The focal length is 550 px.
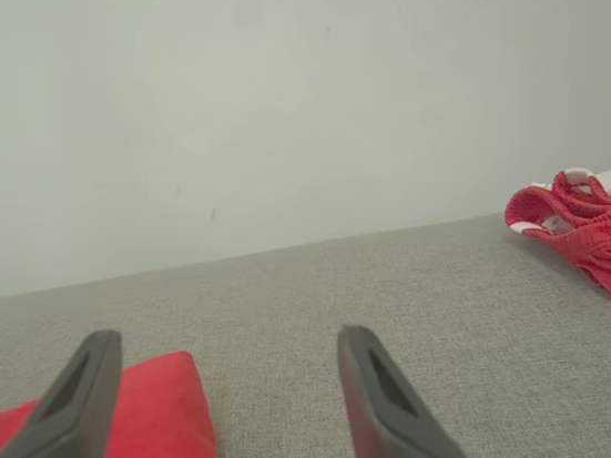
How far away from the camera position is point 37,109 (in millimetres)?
630

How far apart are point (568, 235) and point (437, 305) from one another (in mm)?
84

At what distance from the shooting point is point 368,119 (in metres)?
0.639

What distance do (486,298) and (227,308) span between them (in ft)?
0.556

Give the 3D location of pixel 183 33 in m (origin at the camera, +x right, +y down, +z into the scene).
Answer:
(-0.131, -0.204, 0.611)

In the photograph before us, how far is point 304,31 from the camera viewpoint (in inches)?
24.11

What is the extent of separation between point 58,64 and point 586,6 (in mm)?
551

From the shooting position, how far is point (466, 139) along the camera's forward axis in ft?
2.117

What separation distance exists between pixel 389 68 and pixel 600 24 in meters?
0.210

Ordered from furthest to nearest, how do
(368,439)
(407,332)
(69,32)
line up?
1. (69,32)
2. (407,332)
3. (368,439)

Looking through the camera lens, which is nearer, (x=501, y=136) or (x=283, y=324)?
(x=283, y=324)

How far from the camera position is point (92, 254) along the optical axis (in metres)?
0.681

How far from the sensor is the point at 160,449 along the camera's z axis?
7.92 inches

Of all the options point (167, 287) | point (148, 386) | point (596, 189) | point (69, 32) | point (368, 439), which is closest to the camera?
point (368, 439)

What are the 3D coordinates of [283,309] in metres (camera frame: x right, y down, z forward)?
(-0.015, 0.055, 0.367)

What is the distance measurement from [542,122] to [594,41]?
0.286 ft

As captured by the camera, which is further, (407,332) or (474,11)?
(474,11)

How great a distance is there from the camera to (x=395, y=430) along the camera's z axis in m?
0.081

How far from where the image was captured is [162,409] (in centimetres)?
21.6

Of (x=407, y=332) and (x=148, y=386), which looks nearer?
(x=148, y=386)

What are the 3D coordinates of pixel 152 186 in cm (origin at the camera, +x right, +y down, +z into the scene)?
(-18.3, -5.1, 65.8)

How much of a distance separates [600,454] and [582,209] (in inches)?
7.66

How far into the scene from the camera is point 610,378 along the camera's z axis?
260 millimetres
